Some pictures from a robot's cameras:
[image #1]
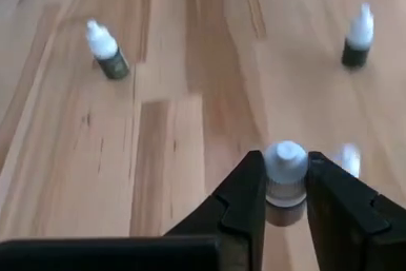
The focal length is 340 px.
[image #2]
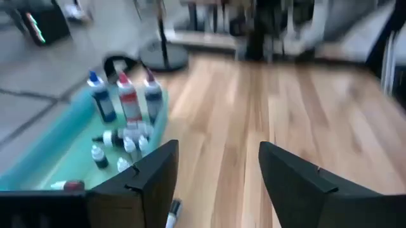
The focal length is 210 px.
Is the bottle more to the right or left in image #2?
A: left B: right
A
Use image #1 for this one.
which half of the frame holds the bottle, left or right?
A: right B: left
B
